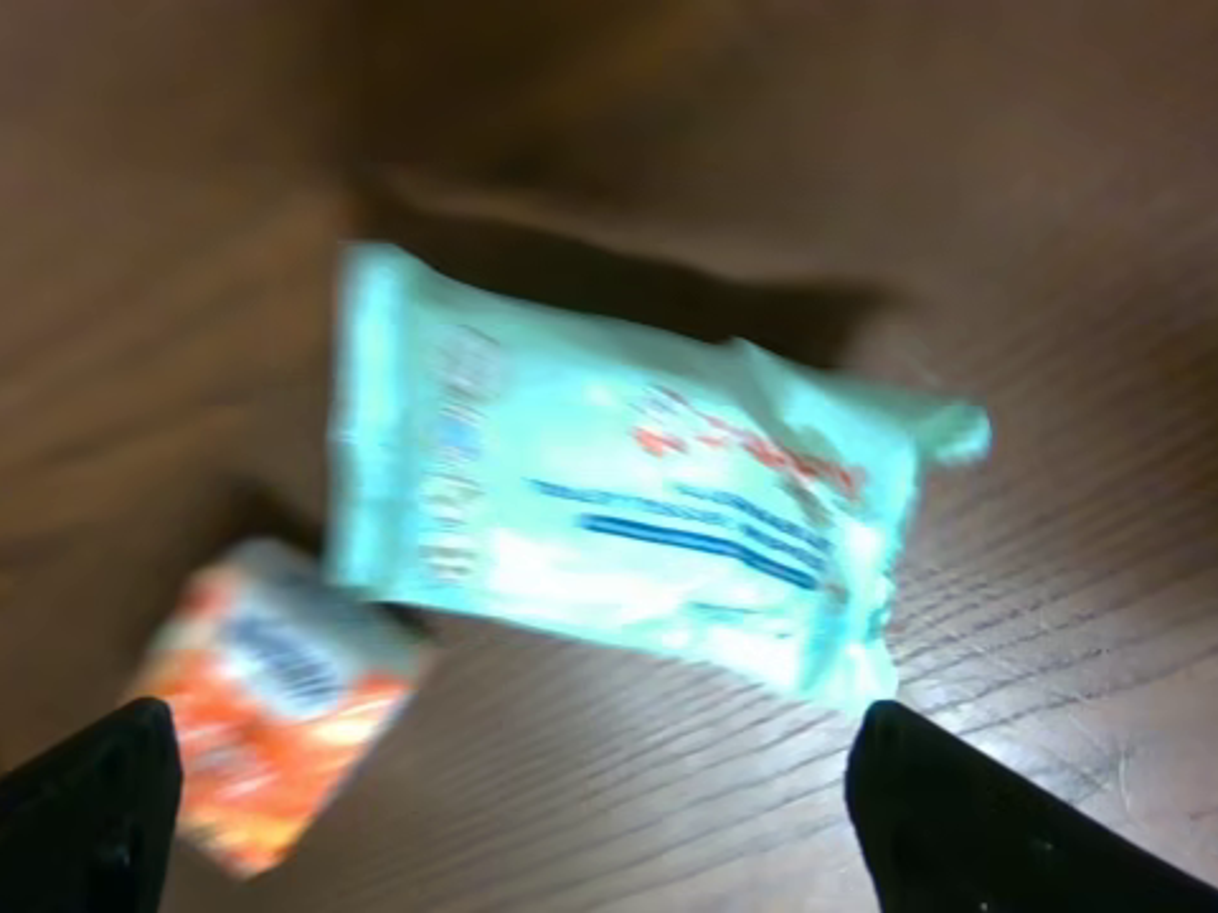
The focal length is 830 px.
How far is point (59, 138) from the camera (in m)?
0.193
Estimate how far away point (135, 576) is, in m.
0.221
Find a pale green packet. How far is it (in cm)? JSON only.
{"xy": [628, 485], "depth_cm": 16.0}
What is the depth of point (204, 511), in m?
0.212
